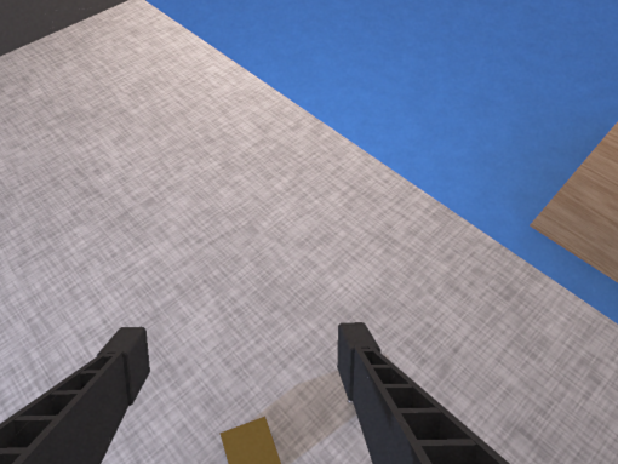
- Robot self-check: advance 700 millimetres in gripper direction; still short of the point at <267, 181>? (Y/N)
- N
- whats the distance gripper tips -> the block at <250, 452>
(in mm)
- The fingertips are 191 millimetres from the block at <250, 452>.
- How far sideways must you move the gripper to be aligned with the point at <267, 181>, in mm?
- About 11 millimetres to the right, I think.
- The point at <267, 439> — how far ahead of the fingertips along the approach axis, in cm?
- I'd say 13.1 centimetres.
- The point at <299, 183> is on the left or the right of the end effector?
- I'd say right.
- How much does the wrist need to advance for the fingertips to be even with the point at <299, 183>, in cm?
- Roughly 36.8 centimetres ahead of the tips.
